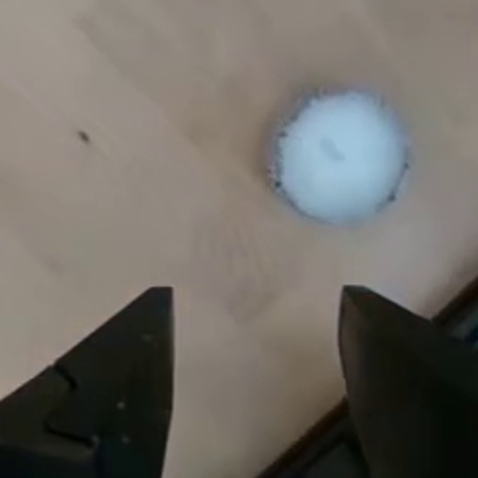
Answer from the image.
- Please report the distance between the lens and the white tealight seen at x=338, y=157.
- The white tealight seen at x=338, y=157 sits about 0.278 m away.
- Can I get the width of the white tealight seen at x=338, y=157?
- The white tealight seen at x=338, y=157: about 0.059 m.
